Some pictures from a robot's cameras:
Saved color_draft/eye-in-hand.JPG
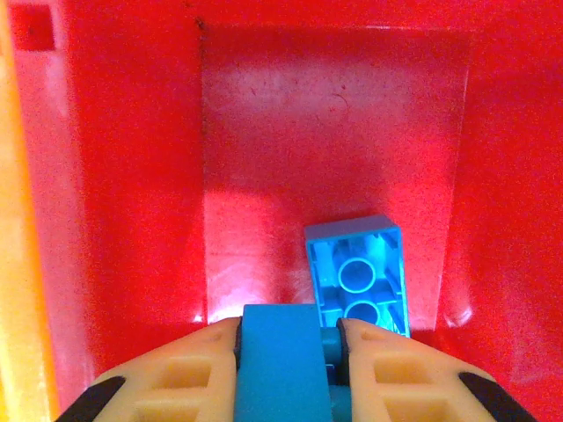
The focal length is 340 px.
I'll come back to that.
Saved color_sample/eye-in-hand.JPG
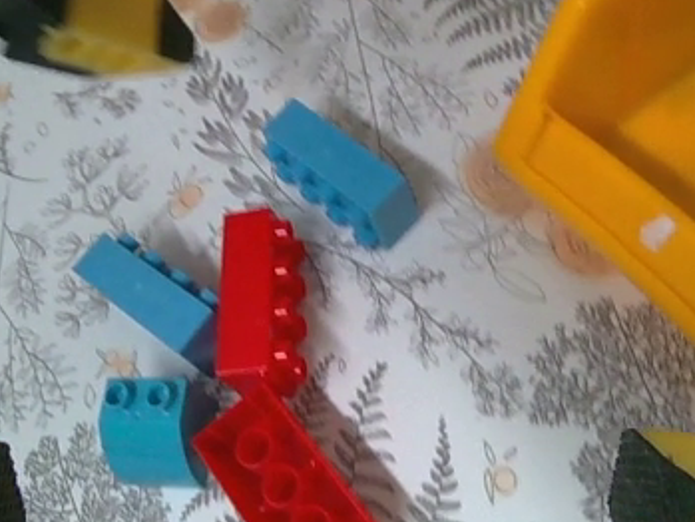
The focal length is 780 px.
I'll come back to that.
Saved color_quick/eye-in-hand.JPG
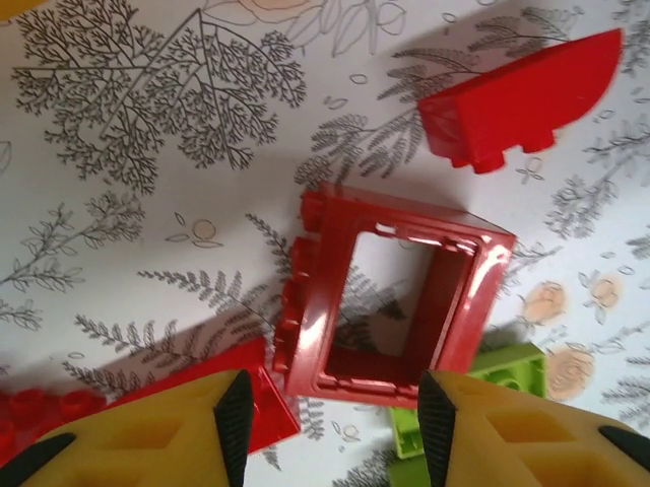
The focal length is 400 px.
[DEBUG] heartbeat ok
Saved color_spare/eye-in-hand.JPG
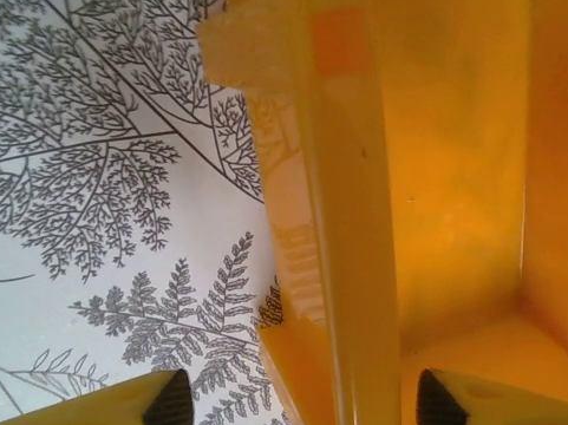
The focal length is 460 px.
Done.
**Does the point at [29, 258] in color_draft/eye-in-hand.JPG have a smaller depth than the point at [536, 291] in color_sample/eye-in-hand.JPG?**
Yes.

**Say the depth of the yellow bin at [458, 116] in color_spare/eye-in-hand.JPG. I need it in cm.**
15.3 cm.

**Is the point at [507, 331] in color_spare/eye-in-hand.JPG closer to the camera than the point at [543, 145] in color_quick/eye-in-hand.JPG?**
No.

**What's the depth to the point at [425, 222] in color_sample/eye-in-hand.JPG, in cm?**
30.7 cm.

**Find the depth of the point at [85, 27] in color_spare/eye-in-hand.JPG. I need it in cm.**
11.3 cm.

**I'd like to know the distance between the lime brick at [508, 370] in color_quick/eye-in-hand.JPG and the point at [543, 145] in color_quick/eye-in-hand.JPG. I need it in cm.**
9.3 cm.

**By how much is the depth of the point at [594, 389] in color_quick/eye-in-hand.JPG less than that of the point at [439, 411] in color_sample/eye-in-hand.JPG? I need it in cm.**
9.6 cm.

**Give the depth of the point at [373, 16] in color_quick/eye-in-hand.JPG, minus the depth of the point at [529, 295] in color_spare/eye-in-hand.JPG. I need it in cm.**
-5.7 cm.

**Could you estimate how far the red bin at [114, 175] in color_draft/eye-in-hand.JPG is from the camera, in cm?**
7.3 cm.

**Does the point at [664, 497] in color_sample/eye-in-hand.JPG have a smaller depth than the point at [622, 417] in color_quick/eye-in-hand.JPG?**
Yes.

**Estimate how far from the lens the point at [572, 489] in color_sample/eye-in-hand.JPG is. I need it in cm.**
25.3 cm.

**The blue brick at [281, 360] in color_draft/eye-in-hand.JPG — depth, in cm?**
7.0 cm.

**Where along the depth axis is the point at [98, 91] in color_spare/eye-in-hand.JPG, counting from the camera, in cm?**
11.8 cm.

